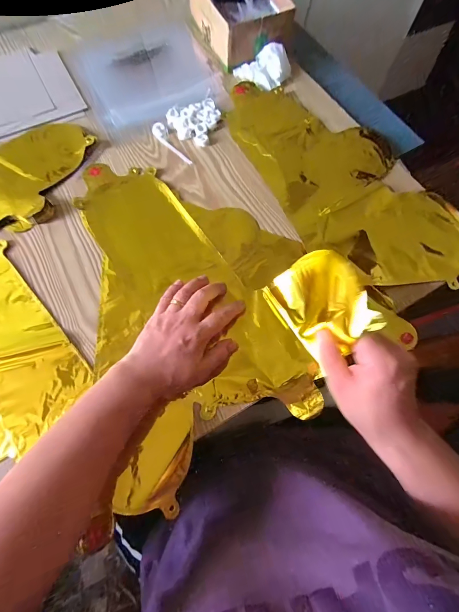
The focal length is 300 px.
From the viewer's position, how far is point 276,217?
1.374 feet

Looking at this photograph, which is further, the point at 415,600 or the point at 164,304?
the point at 164,304

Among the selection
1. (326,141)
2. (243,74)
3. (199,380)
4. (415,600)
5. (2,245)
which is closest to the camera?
(415,600)

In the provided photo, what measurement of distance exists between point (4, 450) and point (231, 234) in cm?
35.9

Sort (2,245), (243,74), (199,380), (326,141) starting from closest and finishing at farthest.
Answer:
1. (199,380)
2. (2,245)
3. (326,141)
4. (243,74)

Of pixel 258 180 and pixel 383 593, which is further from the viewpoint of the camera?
pixel 258 180

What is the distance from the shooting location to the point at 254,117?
1.576ft

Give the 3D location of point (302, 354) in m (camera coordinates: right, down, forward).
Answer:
(0.082, 0.055, 0.333)

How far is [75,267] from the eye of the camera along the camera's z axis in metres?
0.39

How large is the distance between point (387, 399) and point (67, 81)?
0.68 metres

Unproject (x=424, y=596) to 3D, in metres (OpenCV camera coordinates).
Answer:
(0.109, 0.163, 0.166)

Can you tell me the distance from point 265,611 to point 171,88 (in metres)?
0.67

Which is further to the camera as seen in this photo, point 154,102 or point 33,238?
point 154,102

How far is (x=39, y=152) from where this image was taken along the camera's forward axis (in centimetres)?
44.7

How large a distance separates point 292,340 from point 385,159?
1.109 ft

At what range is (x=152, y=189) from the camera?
42.7 cm

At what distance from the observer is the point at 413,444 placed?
0.833 ft

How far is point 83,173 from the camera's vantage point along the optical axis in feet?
1.45

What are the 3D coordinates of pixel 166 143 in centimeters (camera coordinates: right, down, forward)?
(-9.9, -25.7, 46.9)

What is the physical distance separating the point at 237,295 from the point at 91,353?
187mm

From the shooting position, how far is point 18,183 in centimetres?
42.5

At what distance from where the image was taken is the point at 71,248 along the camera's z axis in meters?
0.40

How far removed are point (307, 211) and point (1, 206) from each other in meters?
0.42
